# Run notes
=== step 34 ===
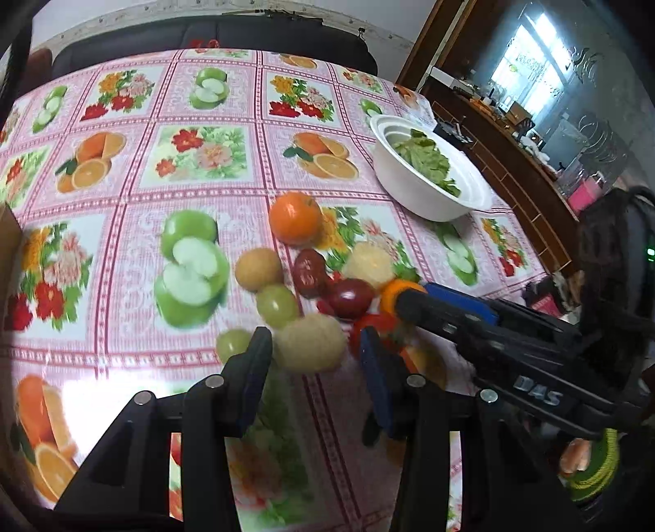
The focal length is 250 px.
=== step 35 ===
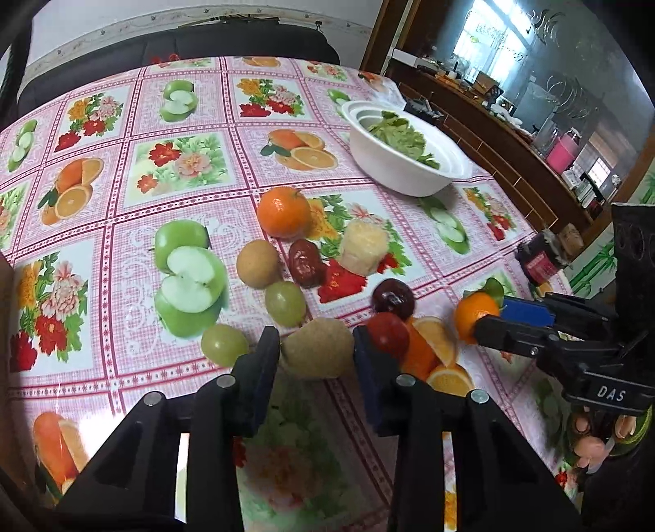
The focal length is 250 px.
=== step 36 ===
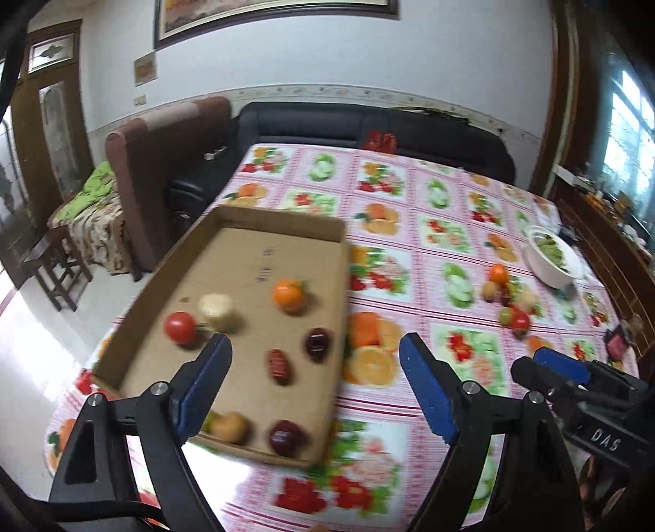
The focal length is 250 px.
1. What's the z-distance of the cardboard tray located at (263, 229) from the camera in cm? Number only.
37.5
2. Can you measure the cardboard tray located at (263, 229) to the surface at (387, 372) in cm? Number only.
26.6
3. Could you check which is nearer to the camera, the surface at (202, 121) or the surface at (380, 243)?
surface at (380, 243)
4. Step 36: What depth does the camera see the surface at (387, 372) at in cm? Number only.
22.4
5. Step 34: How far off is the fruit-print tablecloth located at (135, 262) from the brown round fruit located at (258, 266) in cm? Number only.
8.6
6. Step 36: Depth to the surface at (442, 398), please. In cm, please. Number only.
6.7
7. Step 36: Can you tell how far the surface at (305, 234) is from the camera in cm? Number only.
36.6
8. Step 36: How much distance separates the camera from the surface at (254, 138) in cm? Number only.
143.2
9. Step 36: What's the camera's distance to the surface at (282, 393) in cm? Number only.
20.0
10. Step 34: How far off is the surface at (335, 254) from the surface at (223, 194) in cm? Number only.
9.9
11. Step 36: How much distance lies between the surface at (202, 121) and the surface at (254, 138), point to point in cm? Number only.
37.1
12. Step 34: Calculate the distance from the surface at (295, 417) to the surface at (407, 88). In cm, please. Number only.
171.2
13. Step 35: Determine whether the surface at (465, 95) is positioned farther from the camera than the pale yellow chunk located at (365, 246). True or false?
true
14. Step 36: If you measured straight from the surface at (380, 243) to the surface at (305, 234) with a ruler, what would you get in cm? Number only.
11.3
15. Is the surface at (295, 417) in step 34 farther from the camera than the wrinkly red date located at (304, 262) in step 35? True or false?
false
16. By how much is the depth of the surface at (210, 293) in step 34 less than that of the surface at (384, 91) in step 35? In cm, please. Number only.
27.3
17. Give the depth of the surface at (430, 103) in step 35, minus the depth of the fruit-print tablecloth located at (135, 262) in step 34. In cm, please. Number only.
71.4
